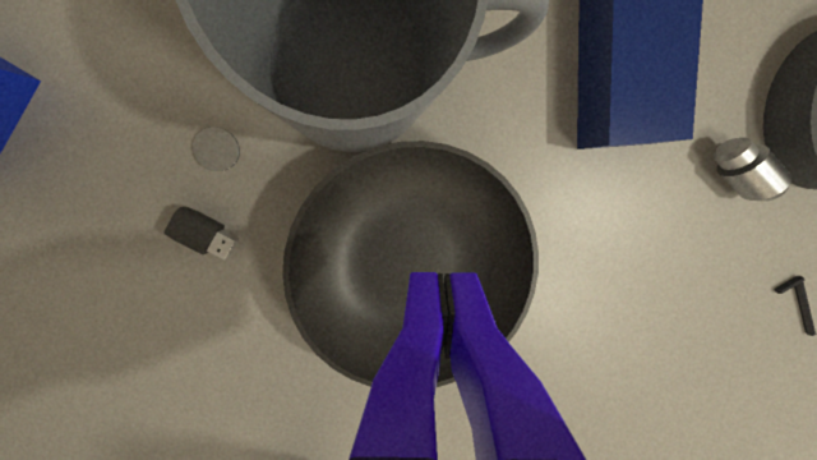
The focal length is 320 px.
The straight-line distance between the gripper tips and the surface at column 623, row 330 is 0.187 m.
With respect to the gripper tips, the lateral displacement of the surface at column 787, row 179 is 0.220 m right.
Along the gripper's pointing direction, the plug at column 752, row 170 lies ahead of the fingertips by 0.100 m.
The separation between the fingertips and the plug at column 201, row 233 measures 0.133 m.
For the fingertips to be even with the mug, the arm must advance 0.108 m.
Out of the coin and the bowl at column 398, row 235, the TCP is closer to the bowl.
